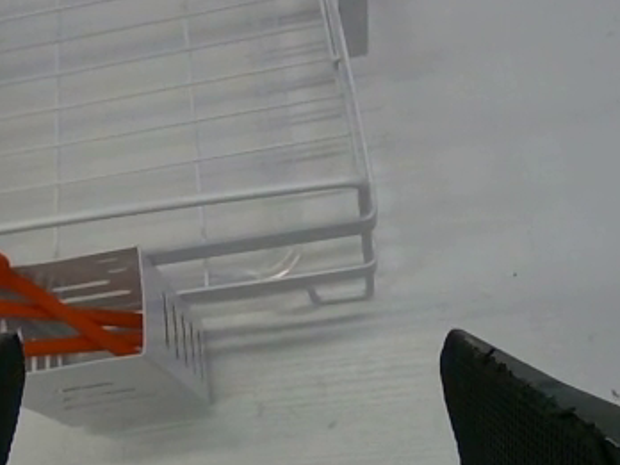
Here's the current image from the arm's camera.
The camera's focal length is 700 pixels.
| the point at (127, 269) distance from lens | 30.2 centimeters |
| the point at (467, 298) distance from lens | 38.8 centimeters |
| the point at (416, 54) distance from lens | 45.5 centimeters |
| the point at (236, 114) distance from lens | 44.8 centimeters |
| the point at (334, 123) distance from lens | 43.9 centimeters |
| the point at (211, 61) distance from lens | 46.7 centimeters |
